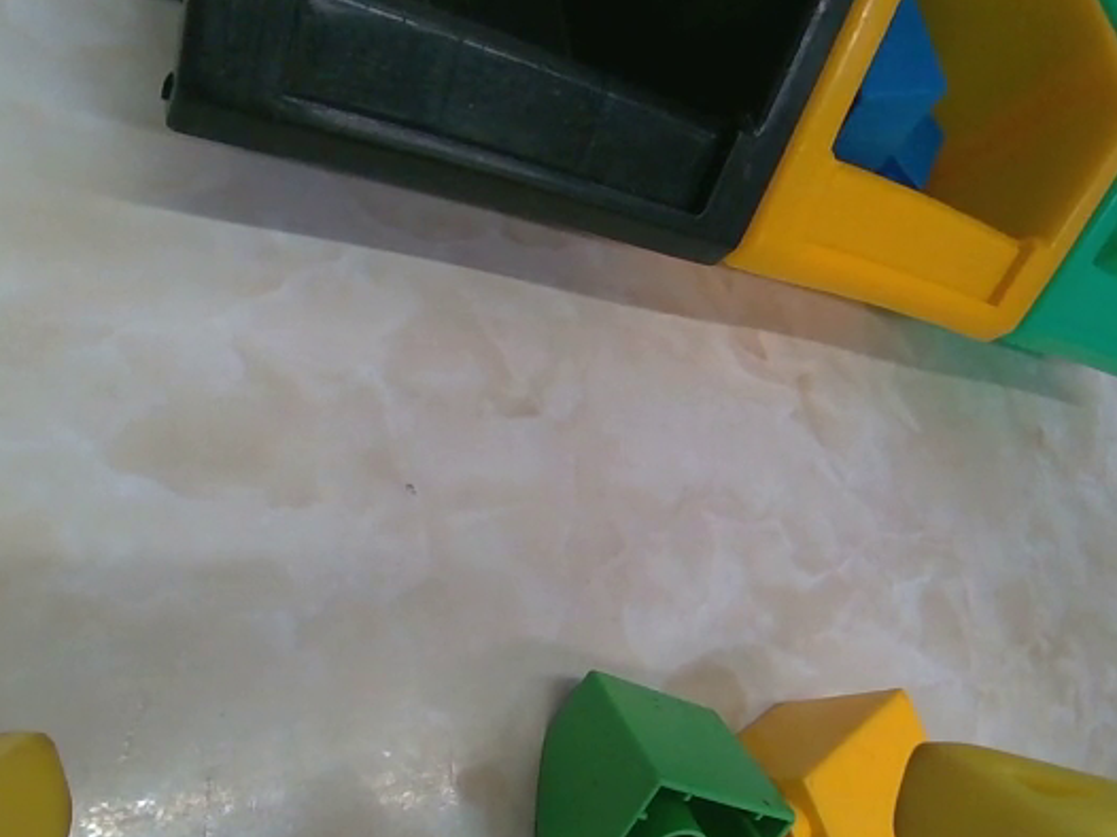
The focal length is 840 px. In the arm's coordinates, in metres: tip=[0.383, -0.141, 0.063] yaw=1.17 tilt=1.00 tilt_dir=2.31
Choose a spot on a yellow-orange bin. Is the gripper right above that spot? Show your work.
Yellow-orange bin: pixel (1043, 117)
Spot straight below the gripper: (313, 799)
Gap right in the image ≈ 0.176 m
Gap up in the image ≈ 0.183 m
Image right, in the arm's axes = (cos(yaw), sin(yaw)) = (cos(1.17), sin(1.17)) = (0.390, 0.921)
Image up, in the arm's axes = (-sin(yaw), cos(yaw)) = (-0.921, 0.390)
Move = gap right * image right + gap up * image up = 0.176 * (0.390, 0.921) + 0.183 * (-0.921, 0.390) = (-0.100, 0.233) m
Goal = tip + move = (0.383, -0.141) + (-0.100, 0.233) = (0.283, 0.092) m
Distance to move = sqrt((-0.100)^2 + 0.233^2) = 0.254 m
Lined up (within 0.02 m)? 0.254 >= 0.02, so no
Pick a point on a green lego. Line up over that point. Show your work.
Green lego: pixel (661, 818)
Spot straight below the gripper: (313, 799)
Gap right in the image ≈ 0.052 m
Gap up in the image ≈ -0.002 m
Image right, in the arm's axes = (cos(yaw), sin(yaw)) = (cos(1.17), sin(1.17)) = (0.390, 0.921)
Image up, in the arm's axes = (-sin(yaw), cos(yaw)) = (-0.921, 0.390)
Move = gap right * image right + gap up * image up = 0.052 * (0.390, 0.921) + (-0.002) * (-0.921, 0.390) = (0.022, 0.047) m
Goal = tip + move = (0.383, -0.141) + (0.022, 0.047) = (0.405, -0.094) m
Distance to move = sqrt(0.022^2 + 0.047^2) = 0.052 m
Lined up already (within 0.02 m)? 0.052 >= 0.02, so no
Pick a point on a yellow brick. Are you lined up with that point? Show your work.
Yellow brick: pixel (835, 755)
Spot straight below the gripper: (313, 799)
Gap right in the image ≈ 0.085 m
Gap up in the image ≈ 0.009 m
Image right, in the arm's axes = (cos(yaw), sin(yaw)) = (cos(1.17), sin(1.17)) = (0.390, 0.921)
Image up, in the arm's axes = (-sin(yaw), cos(yaw)) = (-0.921, 0.390)
Move = gap right * image right + gap up * image up = 0.085 * (0.390, 0.921) + 0.009 * (-0.921, 0.390) = (0.025, 0.082) m
Goal = tip + move = (0.383, -0.141) + (0.025, 0.082) = (0.408, -0.059) m
Distance to move = sqrt(0.025^2 + 0.082^2) = 0.086 m
Lined up (within 0.02 m)? 0.086 >= 0.02, so no
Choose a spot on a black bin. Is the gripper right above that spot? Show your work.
Black bin: pixel (619, 98)
Spot straight below the gripper: (313, 799)
Gap right in the image ≈ 0.029 m
Gap up in the image ≈ 0.121 m
Image right, in the arm's axes = (cos(yaw), sin(yaw)) = (cos(1.17), sin(1.17)) = (0.390, 0.921)
Image up, in the arm's axes = (-sin(yaw), cos(yaw)) = (-0.921, 0.390)
Move = gap right * image right + gap up * image up = 0.029 * (0.390, 0.921) + 0.121 * (-0.921, 0.390) = (-0.100, 0.074) m
Goal = tip + move = (0.383, -0.141) + (-0.100, 0.074) = (0.283, -0.067) m
Distance to move = sqrt((-0.100)^2 + 0.074^2) = 0.124 m
Lined up (within 0.02 m)? 0.124 >= 0.02, so no
